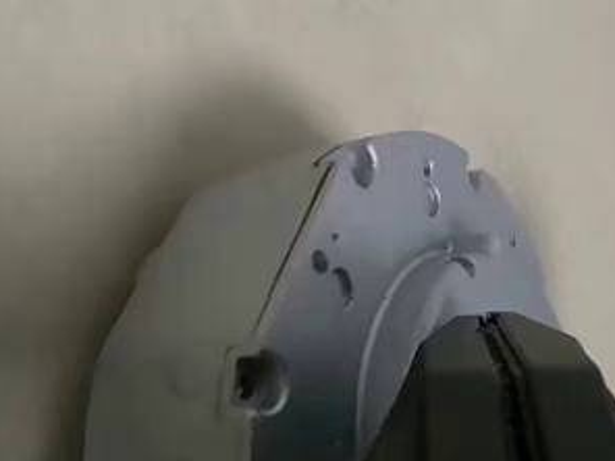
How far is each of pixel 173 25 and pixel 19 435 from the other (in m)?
0.06

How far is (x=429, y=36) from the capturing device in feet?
0.66

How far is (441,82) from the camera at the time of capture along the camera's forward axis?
0.20 metres

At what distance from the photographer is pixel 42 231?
0.319 feet

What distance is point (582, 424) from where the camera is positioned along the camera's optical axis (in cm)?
6.6

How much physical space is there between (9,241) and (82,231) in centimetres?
1.0

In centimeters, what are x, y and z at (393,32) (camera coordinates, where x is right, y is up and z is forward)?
(1.9, 4.4, 18.4)

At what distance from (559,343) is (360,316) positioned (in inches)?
1.11

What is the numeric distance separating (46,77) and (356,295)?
4.5 centimetres

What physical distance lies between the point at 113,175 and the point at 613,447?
70mm

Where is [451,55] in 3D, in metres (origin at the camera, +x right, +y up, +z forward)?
(0.037, 0.045, 0.211)

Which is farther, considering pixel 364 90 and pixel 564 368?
pixel 364 90

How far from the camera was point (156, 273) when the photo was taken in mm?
103

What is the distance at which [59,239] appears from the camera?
0.324ft

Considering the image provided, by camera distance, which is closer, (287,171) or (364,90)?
(287,171)

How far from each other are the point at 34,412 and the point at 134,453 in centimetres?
1.2

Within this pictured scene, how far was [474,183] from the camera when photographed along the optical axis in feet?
0.45

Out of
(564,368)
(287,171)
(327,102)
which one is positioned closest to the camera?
(564,368)

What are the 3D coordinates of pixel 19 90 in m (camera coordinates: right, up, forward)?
(-0.032, 0.016, 0.097)

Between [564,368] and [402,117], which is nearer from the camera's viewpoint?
[564,368]

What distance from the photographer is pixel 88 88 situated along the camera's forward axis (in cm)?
10.6

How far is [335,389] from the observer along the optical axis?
94 millimetres

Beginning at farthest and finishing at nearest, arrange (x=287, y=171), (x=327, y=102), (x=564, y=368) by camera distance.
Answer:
(x=327, y=102)
(x=287, y=171)
(x=564, y=368)
